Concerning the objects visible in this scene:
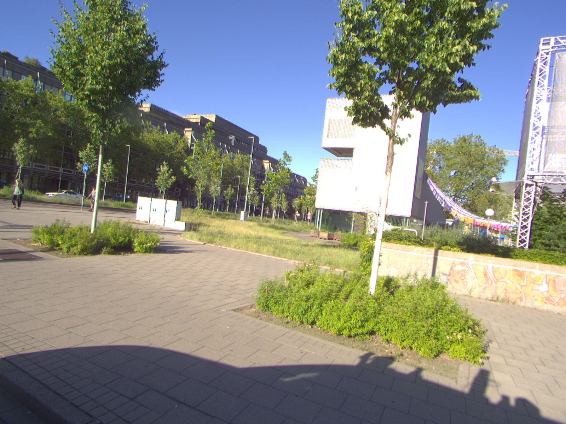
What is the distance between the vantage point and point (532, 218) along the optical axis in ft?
42.1

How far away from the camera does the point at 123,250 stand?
8.71m

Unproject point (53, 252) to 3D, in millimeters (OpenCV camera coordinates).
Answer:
(-5048, 854, 7675)

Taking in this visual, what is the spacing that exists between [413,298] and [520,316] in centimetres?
301

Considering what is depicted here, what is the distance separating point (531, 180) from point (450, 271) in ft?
28.6

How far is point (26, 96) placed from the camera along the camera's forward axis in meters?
49.8

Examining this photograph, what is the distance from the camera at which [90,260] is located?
703 centimetres

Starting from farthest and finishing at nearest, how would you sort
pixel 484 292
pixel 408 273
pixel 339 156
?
pixel 339 156 → pixel 408 273 → pixel 484 292

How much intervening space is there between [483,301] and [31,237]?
37.0ft

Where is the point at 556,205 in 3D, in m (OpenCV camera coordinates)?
(11.50, -0.27, 14.70)

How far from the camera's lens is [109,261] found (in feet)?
23.8

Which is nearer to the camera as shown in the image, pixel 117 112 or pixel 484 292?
pixel 484 292

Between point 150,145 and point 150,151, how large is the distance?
402cm

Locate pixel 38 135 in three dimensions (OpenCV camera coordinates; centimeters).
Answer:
(-3540, -1061, 5084)

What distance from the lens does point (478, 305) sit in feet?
22.9

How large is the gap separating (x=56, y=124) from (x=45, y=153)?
6153 millimetres

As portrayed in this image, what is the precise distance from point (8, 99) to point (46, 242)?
66704mm

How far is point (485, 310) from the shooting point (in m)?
6.57

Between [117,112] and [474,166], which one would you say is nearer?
[117,112]

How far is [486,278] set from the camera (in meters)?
7.75

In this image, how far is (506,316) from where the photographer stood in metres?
6.22

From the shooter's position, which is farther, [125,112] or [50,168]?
[50,168]

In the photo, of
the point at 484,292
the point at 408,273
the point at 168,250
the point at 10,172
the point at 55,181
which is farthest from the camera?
the point at 55,181
